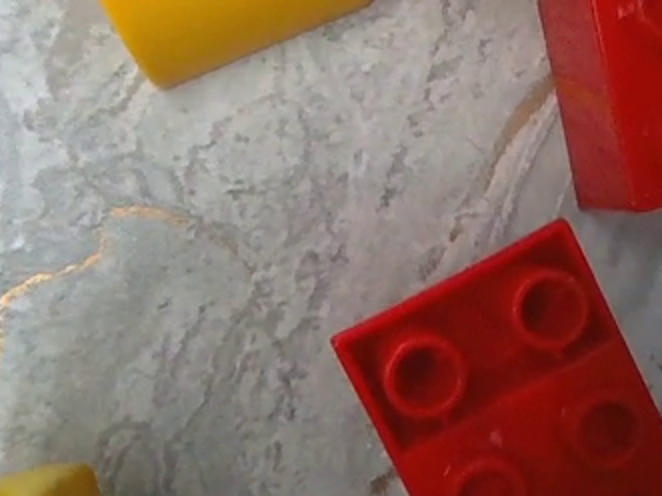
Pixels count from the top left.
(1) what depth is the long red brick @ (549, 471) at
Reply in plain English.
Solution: The camera sees the long red brick @ (549, 471) at a depth of 0.092 metres.
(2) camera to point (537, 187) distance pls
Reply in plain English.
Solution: Looking through the camera, point (537, 187) is about 0.109 metres away.
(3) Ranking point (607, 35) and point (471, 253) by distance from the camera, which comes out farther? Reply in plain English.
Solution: Of the pair point (607, 35) and point (471, 253), the one farther out is point (471, 253).
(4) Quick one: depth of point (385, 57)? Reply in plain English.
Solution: Point (385, 57) is at a depth of 0.107 metres.
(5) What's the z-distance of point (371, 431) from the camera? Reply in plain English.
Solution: From the viewpoint of this photo, point (371, 431) is 0.111 metres away.
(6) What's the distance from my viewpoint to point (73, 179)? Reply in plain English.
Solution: Point (73, 179) lies at roughly 0.107 metres from the camera.
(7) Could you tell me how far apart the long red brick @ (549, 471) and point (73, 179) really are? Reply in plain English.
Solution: The 3D distance between the long red brick @ (549, 471) and point (73, 179) comes to 0.071 metres.
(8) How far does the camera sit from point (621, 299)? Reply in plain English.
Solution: The camera sees point (621, 299) at a depth of 0.111 metres.
